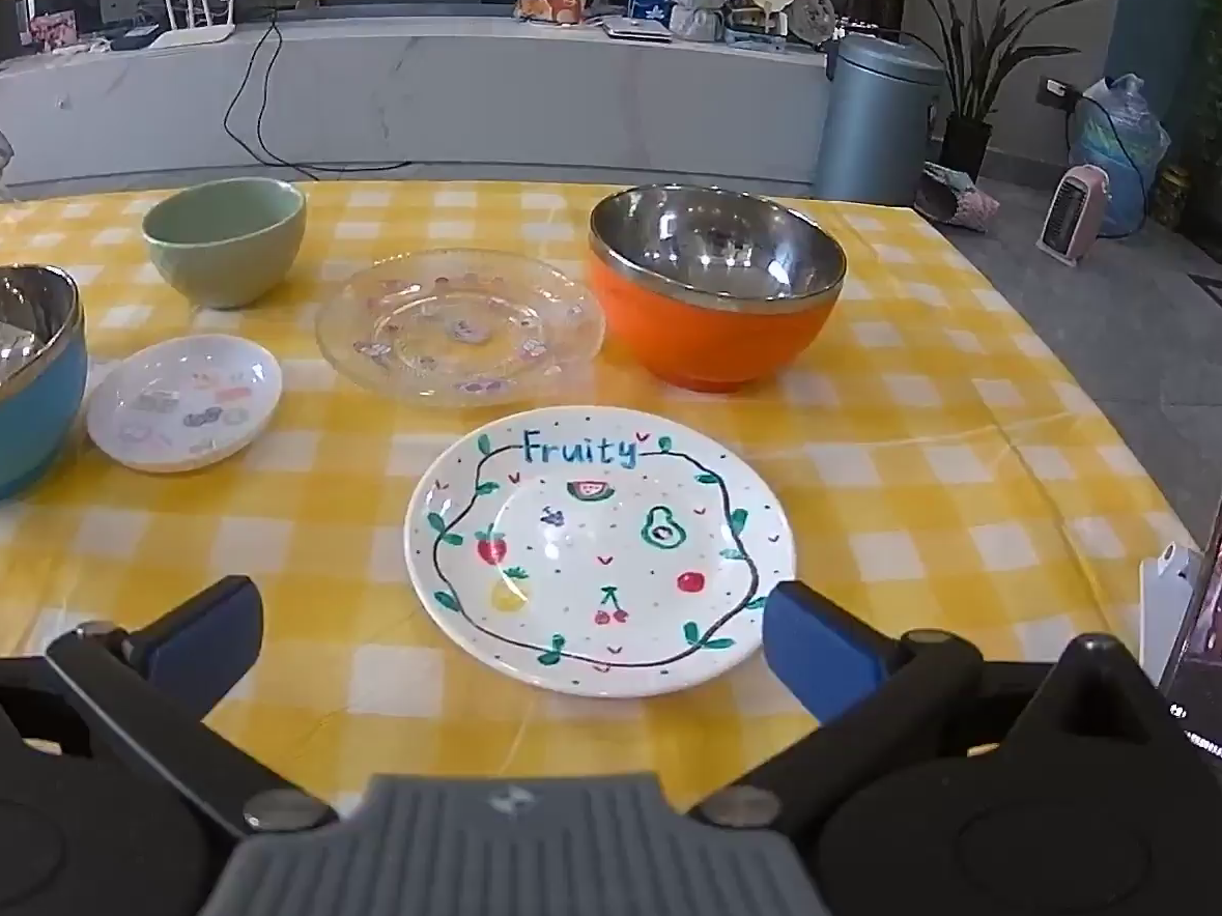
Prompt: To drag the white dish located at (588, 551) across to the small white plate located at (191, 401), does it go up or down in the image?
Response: up

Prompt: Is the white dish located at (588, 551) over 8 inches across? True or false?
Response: false

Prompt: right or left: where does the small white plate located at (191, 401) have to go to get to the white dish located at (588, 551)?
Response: right

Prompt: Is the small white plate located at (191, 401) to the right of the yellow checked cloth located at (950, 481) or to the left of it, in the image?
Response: left

